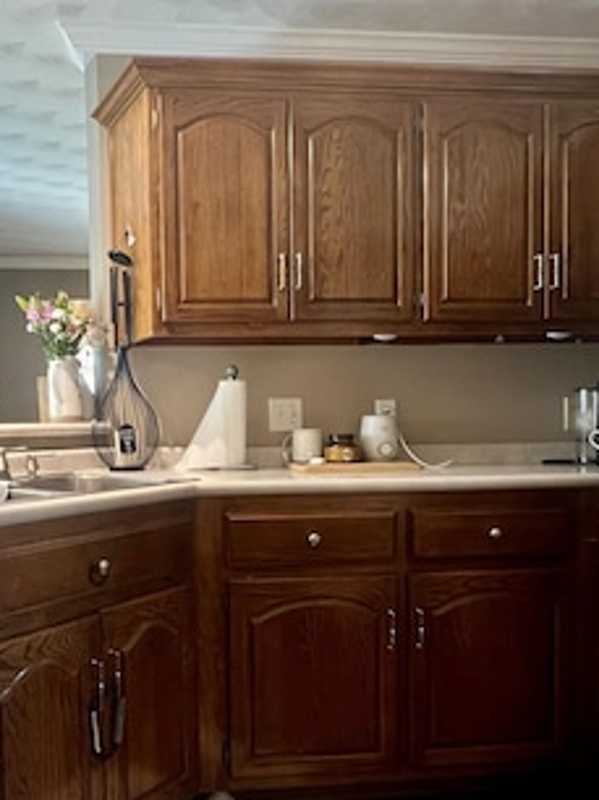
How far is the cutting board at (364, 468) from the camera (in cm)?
221.3
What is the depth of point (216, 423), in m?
2.38
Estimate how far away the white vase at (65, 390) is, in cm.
248.0
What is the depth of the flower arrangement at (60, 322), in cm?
242.4
